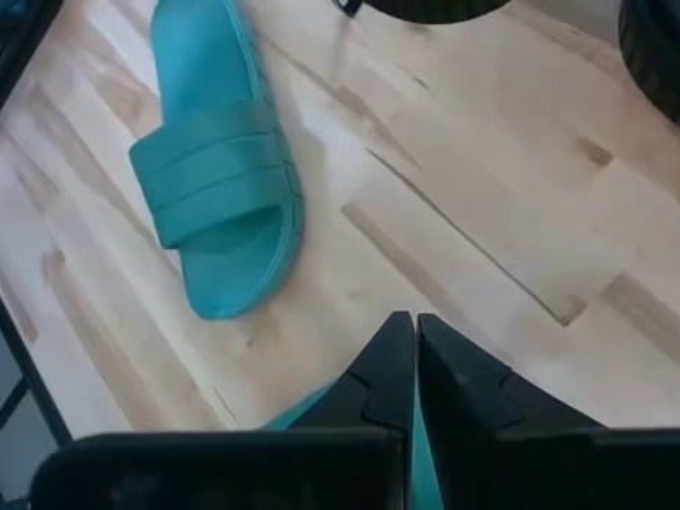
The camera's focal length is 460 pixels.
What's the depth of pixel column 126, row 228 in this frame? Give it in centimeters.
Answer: 42.5
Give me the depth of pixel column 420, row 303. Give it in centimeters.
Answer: 29.0
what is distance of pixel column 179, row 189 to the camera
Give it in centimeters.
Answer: 31.6
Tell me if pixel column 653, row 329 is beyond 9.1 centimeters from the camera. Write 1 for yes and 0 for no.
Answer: 1
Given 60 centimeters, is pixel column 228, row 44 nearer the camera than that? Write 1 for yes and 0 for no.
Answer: 1
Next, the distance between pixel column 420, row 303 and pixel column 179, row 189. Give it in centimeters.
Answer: 17.5
